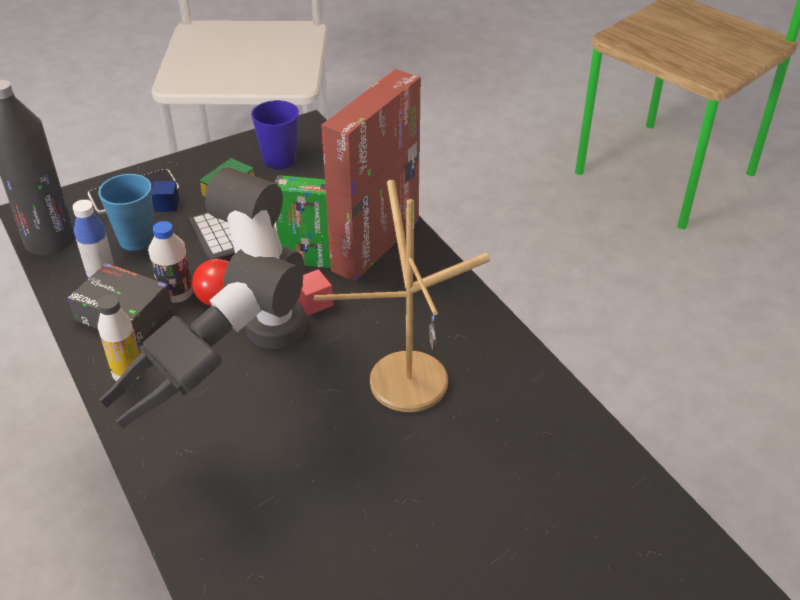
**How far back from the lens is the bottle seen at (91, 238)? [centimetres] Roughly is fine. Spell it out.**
One hundred fifty-six centimetres.

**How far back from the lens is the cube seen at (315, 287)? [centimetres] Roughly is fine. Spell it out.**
One hundred fifty-six centimetres.

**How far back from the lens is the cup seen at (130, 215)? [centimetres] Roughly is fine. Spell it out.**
One hundred sixty-four centimetres.

